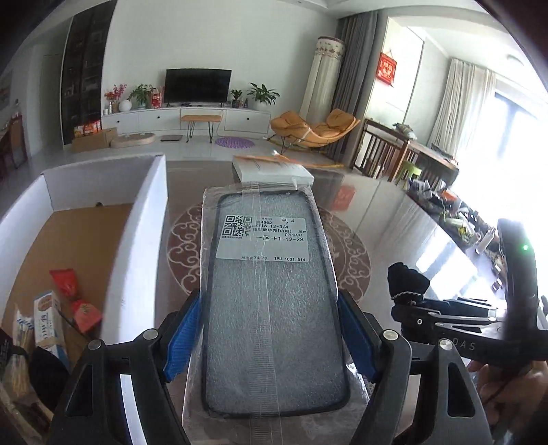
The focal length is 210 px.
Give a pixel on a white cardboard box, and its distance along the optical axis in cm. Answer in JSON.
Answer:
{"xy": [136, 239], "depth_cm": 17.7}

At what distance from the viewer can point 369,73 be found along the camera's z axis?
1.733 m

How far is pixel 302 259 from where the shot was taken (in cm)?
12.2

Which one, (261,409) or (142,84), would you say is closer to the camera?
(261,409)

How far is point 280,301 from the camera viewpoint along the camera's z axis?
106mm

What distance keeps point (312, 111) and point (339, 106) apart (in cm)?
38.8

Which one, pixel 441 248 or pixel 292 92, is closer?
pixel 441 248

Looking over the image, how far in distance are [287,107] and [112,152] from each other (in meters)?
2.388

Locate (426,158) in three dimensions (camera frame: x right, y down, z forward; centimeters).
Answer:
(245.9, -123.1, 243.5)

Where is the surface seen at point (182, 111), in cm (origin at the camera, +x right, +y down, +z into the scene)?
(-110.1, -161.2, 218.3)

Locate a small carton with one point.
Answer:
(47, 318)

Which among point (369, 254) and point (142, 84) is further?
point (142, 84)

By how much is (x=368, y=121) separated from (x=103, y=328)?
9.034ft

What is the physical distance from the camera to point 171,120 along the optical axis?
2.213 metres

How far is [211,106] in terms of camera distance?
2346 millimetres

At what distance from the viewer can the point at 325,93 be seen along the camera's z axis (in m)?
2.244

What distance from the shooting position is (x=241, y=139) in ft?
8.131

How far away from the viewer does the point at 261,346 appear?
0.091 m

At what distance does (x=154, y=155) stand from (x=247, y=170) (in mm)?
246

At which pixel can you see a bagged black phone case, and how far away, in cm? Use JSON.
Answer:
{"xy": [270, 294], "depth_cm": 10.8}
